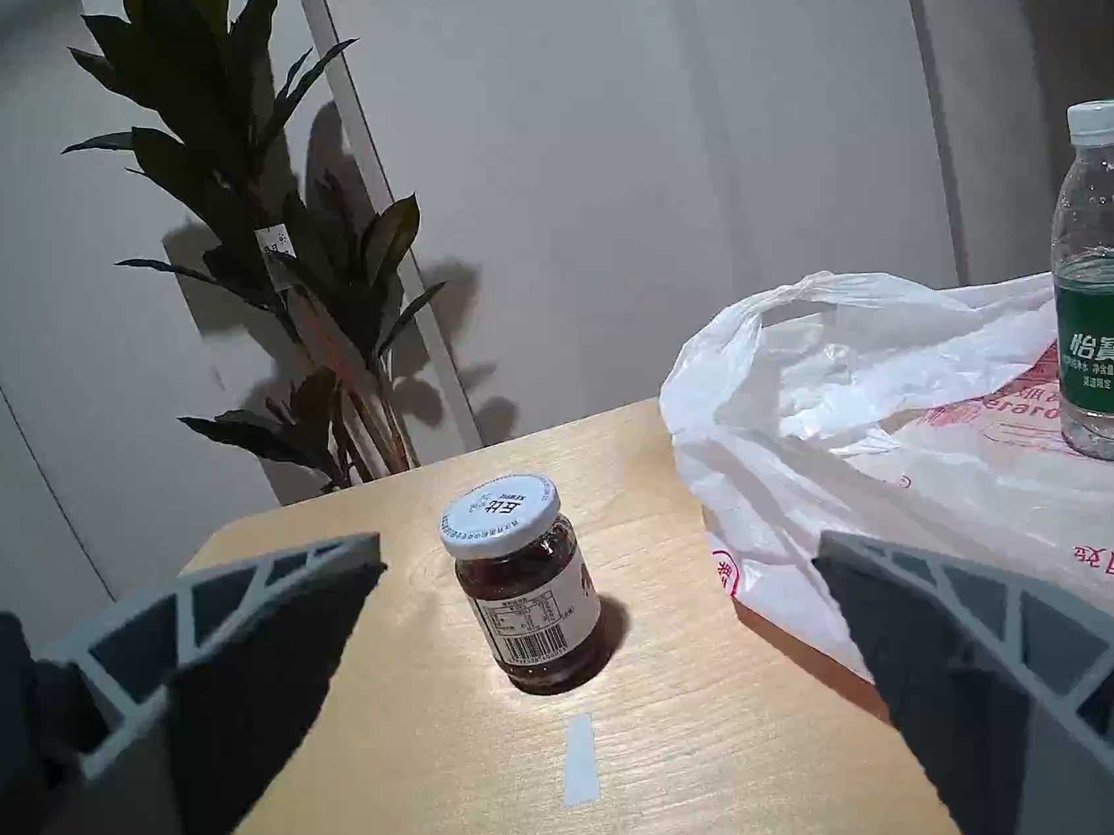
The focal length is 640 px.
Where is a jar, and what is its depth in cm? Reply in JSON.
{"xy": [514, 551], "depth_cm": 26.9}
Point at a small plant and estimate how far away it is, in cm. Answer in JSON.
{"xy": [191, 62], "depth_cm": 101.8}
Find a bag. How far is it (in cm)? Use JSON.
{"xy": [867, 404], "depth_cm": 42.4}
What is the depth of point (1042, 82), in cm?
163.6
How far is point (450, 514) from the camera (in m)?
0.291
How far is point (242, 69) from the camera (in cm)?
110.3
